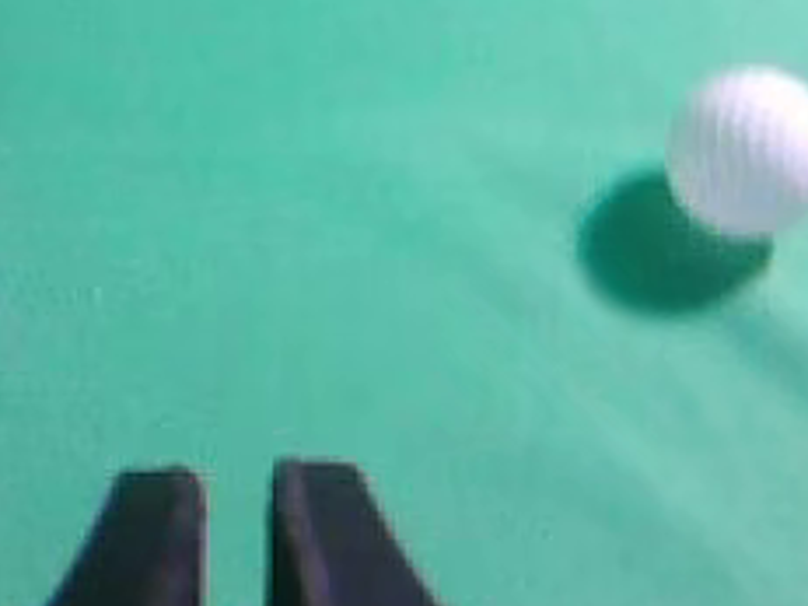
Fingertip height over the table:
20.3 centimeters
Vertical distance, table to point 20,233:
0.0 centimeters
